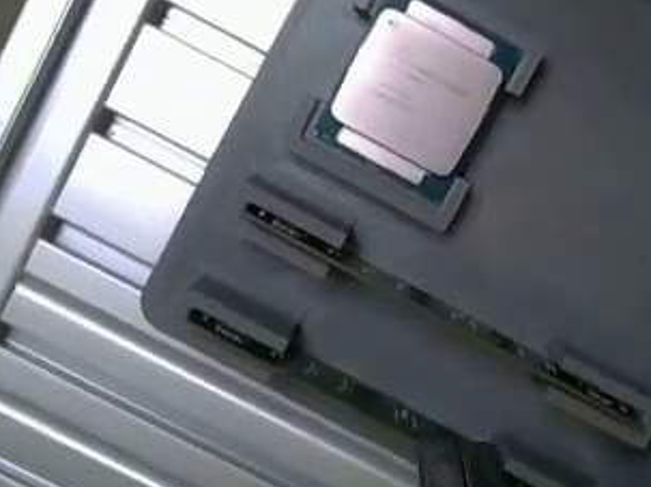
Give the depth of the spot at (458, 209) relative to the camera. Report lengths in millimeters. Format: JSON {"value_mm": 270}
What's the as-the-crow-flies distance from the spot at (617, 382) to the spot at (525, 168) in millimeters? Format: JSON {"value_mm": 73}
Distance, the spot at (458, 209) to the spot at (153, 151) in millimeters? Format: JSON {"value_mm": 102}
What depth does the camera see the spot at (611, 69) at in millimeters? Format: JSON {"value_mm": 262}
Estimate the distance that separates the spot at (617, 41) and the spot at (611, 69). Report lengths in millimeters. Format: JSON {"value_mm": 9}
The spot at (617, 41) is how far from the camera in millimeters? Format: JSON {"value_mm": 261}
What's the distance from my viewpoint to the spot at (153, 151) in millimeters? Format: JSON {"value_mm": 285}
